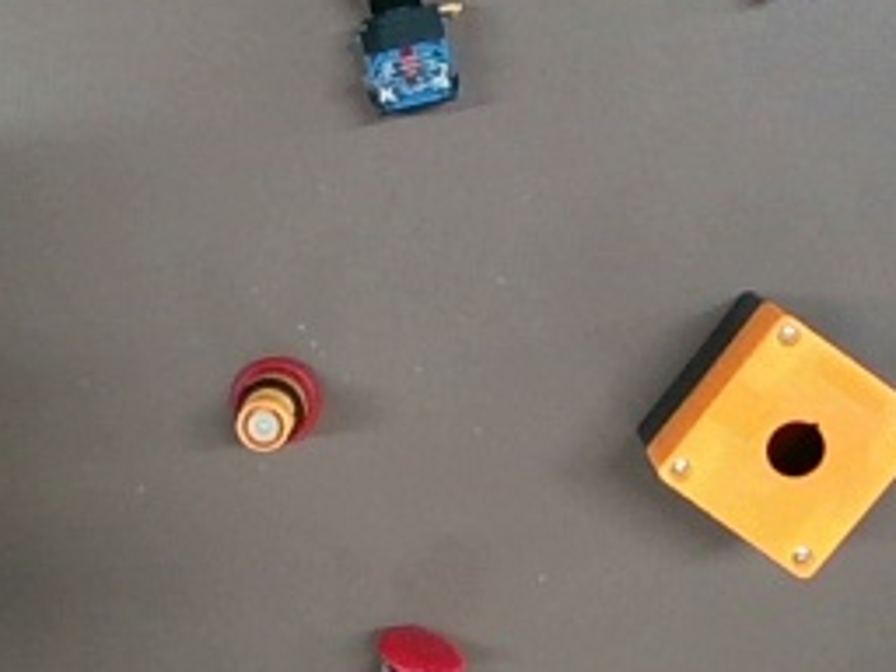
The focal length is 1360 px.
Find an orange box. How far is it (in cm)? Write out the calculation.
Pixel: (775, 435)
Edges: (688, 370), (873, 503)
Size in the image = sqrt((873 - 688)^2 + (503 - 370)^2) = 228 px
Actual size ≈ 8.2 cm
Distance from the camera = focal length * actual size / size in the image = 1360 * 8.2 / 228 = 48.9 cm
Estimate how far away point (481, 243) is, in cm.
56.1
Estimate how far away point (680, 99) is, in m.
0.543
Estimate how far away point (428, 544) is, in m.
0.584
